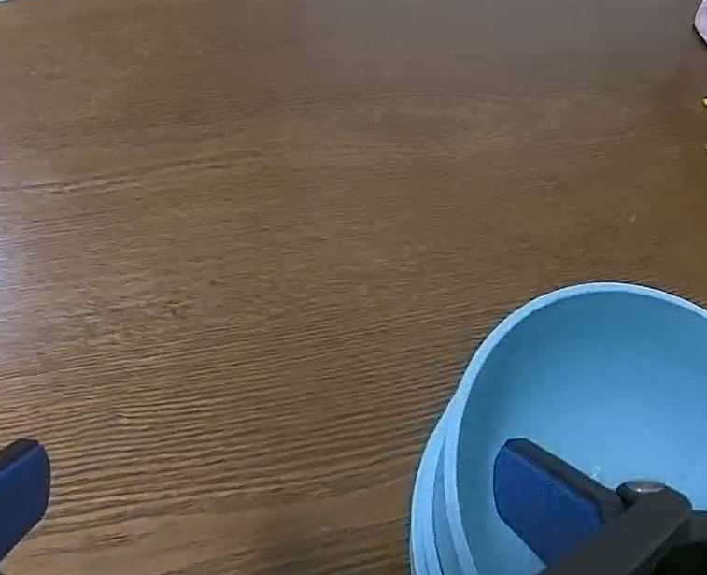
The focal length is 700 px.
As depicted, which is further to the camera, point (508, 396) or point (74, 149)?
point (74, 149)

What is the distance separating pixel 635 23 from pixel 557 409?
18.29 inches

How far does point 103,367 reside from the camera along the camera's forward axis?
0.30 m

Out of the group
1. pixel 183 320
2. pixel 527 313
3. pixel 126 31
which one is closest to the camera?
pixel 527 313

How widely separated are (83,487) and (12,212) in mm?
165

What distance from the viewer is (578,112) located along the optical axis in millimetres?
466

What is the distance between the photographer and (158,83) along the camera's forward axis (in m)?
0.42

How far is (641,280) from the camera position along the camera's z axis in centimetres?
37.7

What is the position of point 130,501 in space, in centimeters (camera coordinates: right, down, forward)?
(-8.9, 8.7, 26.4)

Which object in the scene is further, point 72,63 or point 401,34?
point 401,34

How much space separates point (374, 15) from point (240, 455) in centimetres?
36.0

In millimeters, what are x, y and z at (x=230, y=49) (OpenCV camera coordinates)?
(-82, -164, 456)

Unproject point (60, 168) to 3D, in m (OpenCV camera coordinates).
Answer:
(-0.165, -0.068, 0.369)

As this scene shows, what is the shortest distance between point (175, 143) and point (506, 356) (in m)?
0.26

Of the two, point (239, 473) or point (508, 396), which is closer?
point (508, 396)

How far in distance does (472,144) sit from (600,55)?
0.19m

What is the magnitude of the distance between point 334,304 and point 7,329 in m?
0.16

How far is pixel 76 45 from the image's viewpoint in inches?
17.43

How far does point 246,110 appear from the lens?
16.40 inches

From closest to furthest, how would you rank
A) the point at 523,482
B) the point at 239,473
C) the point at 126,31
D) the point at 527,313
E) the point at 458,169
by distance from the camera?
the point at 523,482, the point at 527,313, the point at 239,473, the point at 458,169, the point at 126,31

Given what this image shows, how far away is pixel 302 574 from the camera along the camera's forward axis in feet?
0.84

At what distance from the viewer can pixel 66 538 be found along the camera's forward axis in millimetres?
250

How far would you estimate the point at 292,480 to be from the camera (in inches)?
11.07
